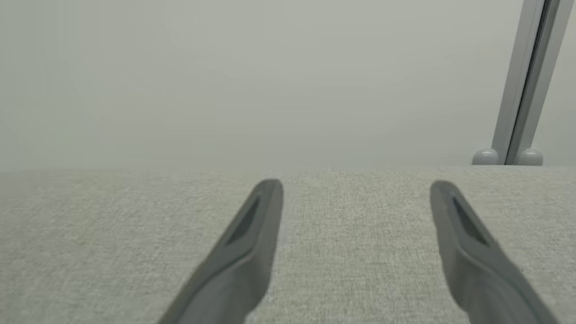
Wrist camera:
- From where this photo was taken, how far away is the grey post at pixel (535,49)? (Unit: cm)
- 48.0 centimetres.
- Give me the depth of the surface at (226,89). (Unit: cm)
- 55.2 centimetres.
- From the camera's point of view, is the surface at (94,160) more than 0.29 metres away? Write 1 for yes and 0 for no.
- 1
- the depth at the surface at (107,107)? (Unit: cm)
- 58.6 centimetres.
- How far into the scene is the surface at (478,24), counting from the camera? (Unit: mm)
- 464 millimetres.
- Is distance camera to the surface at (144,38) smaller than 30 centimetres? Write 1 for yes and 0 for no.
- 0
